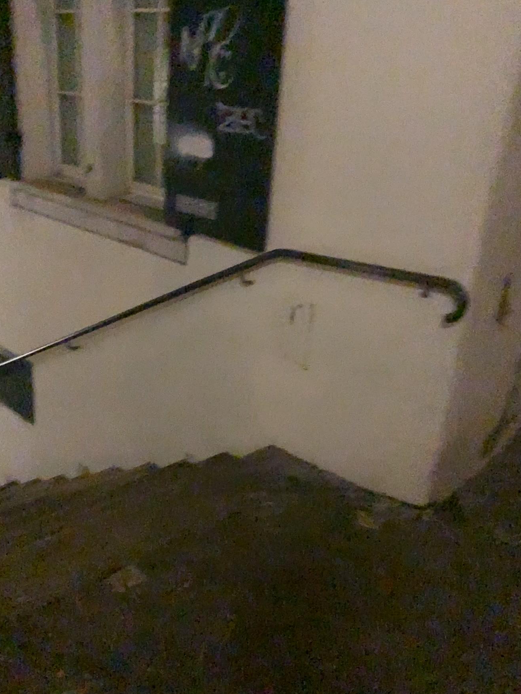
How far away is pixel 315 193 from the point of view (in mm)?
2391

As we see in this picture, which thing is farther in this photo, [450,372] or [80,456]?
[80,456]

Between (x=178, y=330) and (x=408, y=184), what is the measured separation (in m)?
1.47

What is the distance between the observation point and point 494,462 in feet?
8.58

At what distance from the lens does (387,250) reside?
2244mm

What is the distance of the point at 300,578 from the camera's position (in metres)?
1.97

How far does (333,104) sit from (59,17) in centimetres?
213

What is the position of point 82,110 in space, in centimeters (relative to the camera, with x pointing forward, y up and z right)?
(370, 139, -104)

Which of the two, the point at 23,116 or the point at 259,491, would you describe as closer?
the point at 259,491

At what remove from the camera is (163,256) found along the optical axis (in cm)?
311

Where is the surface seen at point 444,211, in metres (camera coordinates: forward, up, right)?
(2.05, 0.44, 0.59)

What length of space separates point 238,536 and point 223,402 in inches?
37.7

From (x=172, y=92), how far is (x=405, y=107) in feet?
3.73

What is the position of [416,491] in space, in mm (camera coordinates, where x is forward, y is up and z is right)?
(2355, -537, 580)

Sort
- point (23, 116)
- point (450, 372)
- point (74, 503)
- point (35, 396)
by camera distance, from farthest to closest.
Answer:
point (35, 396) → point (23, 116) → point (74, 503) → point (450, 372)

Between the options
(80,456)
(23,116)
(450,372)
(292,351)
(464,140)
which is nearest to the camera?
(464,140)

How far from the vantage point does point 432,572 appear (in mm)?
2026

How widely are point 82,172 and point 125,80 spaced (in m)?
0.70

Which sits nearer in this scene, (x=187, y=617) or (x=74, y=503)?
(x=187, y=617)

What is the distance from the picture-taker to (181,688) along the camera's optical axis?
158 cm

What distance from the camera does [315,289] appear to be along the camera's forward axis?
2503 millimetres

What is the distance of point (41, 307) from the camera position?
407 centimetres

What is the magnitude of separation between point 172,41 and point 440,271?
153 cm
